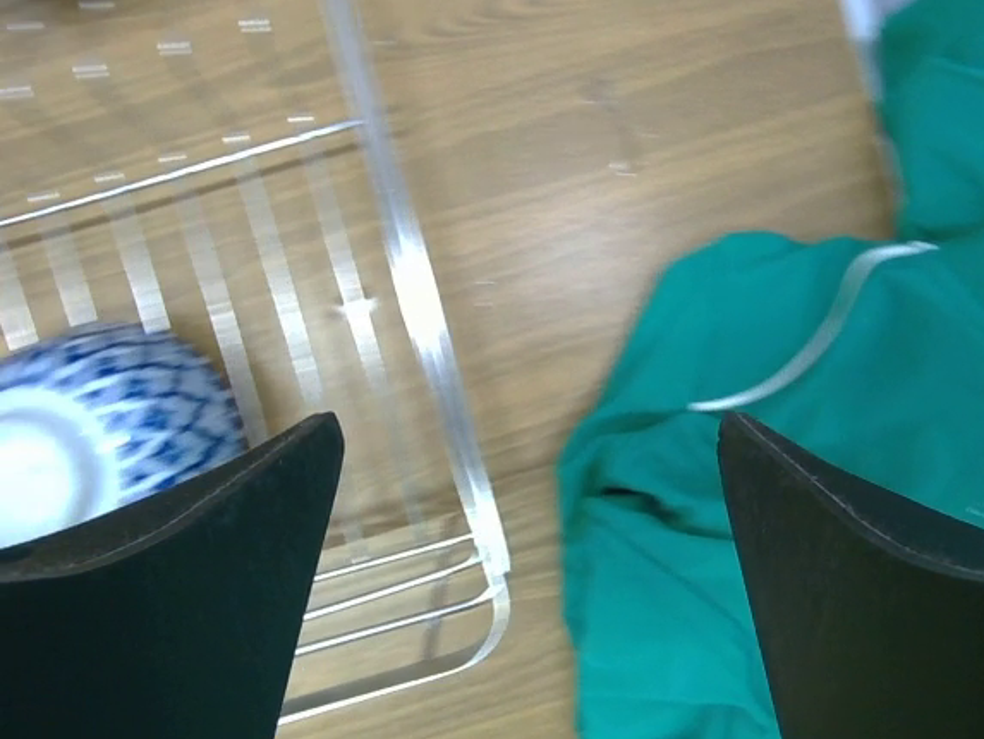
If the dish rack located at (196, 140) were dragged vertically to the bottom of the photo, would the bottom-right quarter contain it? no
Would the blue-white bowl located at (115, 413) be cut away before the middle if you cropped the photo bit by bit from its right side? no
Hit the blue-white bowl located at (115, 413) from its left side, as seen in the image: would it move toward the picture's middle? yes
